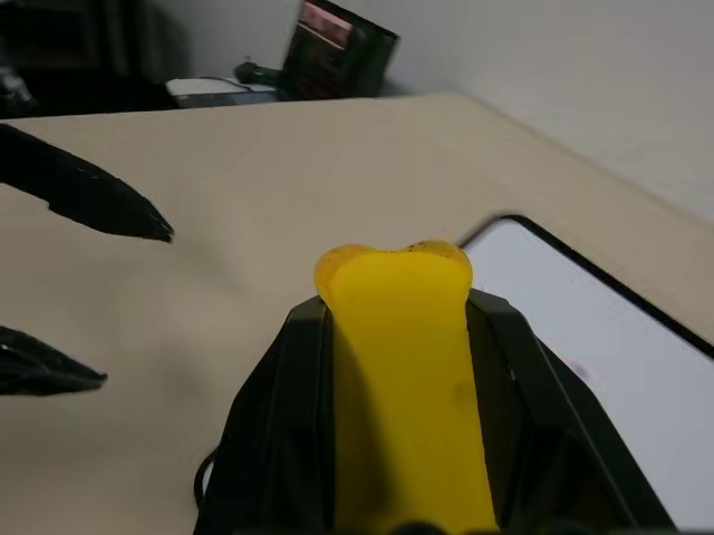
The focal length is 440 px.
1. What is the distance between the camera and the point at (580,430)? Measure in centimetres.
6.1 cm.
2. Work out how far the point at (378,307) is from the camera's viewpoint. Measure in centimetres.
8.7 cm.
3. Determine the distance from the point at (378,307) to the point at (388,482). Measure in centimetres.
3.2 cm.
